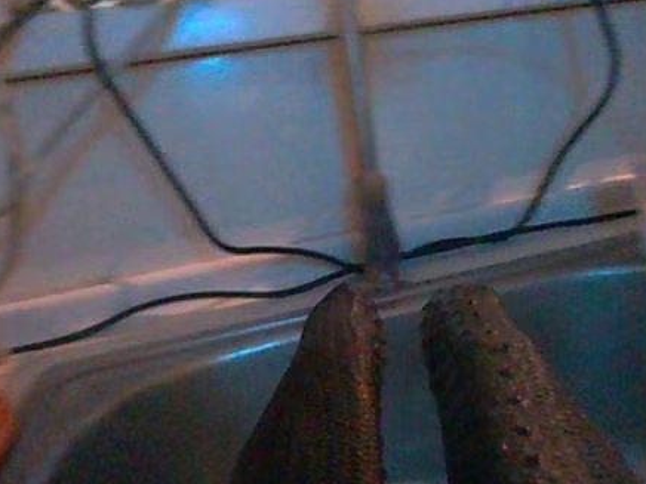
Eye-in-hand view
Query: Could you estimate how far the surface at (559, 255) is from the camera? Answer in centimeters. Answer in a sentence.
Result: From the lens, the surface at (559, 255) is about 48 centimeters away.
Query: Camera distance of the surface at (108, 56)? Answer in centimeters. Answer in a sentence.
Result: The distance from the camera to the surface at (108, 56) is 43 centimeters.
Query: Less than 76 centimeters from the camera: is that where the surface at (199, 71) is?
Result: yes
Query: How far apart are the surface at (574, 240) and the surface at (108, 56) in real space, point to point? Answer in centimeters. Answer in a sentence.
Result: The segment joining the surface at (574, 240) and the surface at (108, 56) has a length of 39 centimeters.
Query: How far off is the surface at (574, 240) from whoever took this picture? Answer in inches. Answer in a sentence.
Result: In this image, the depth of the surface at (574, 240) is roughly 20 inches.
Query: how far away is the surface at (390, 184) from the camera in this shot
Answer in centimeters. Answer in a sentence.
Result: From where the picture was taken, the surface at (390, 184) is about 52 centimeters away.
